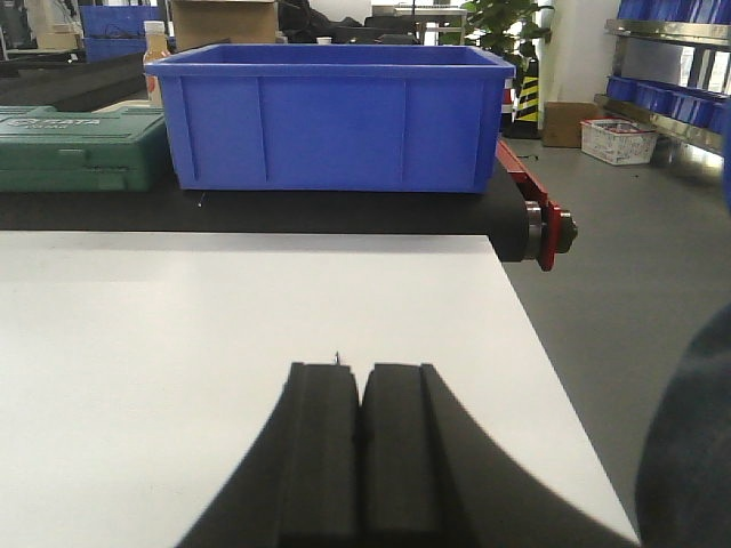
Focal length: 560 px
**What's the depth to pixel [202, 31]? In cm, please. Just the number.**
260.2

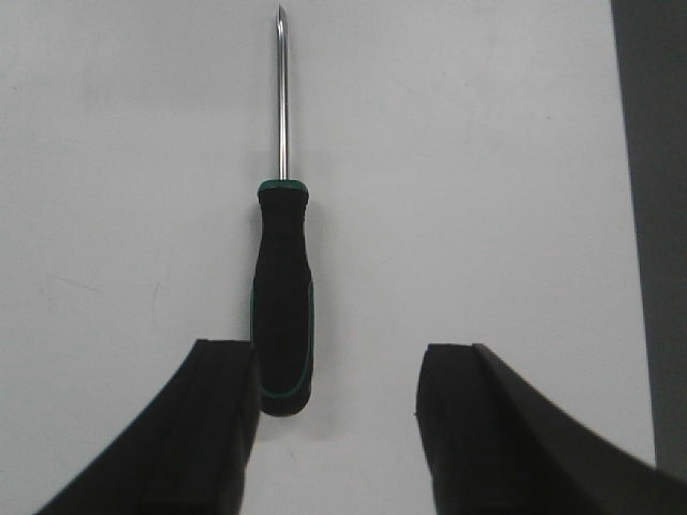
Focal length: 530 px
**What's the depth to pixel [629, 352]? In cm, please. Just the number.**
27.9

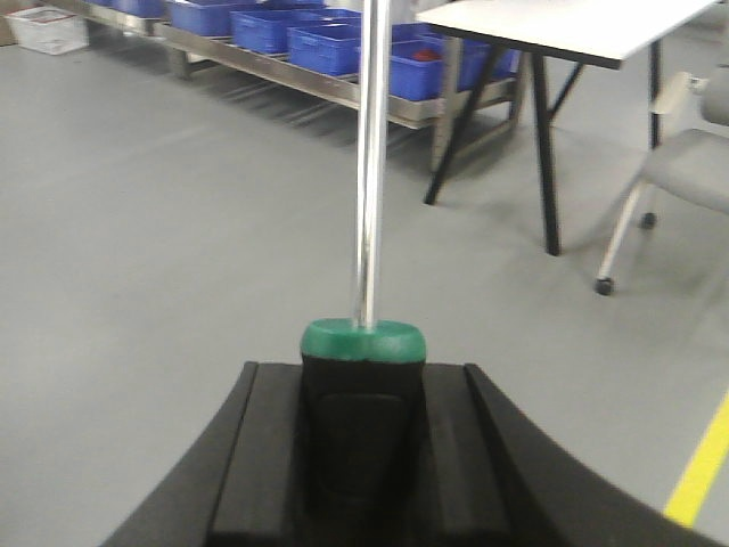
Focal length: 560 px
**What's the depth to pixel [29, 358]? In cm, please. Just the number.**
164.5

